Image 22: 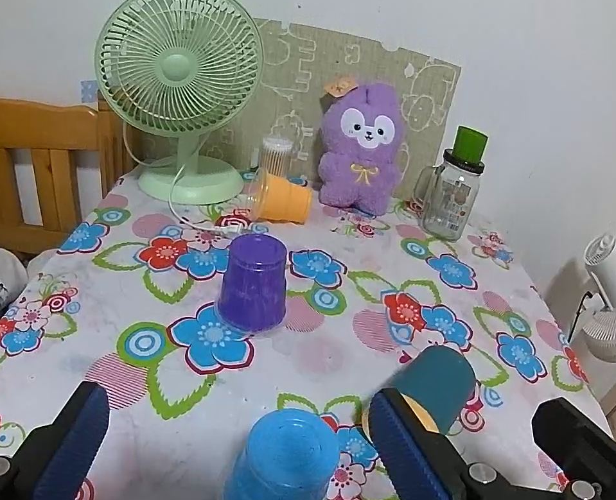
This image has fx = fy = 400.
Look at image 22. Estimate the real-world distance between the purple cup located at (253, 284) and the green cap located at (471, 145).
435 millimeters.
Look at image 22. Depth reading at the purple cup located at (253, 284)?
352 millimeters.
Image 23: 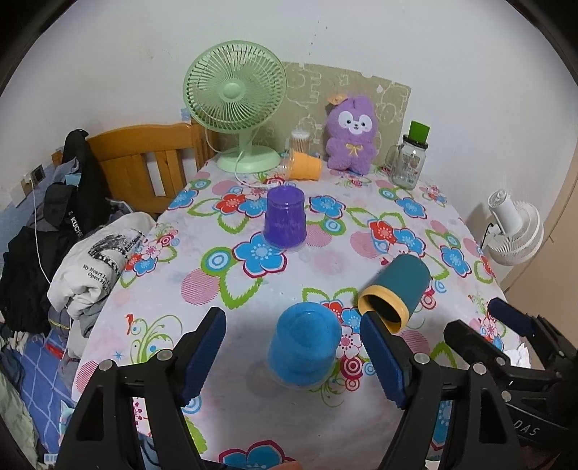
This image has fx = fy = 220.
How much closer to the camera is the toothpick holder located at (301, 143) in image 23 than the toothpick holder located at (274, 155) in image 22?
96 millimeters.
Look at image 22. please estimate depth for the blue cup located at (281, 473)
186 millimeters.
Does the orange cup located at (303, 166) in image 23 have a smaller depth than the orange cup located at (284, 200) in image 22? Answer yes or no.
Yes.
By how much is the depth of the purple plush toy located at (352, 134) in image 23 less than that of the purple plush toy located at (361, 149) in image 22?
123 millimeters.
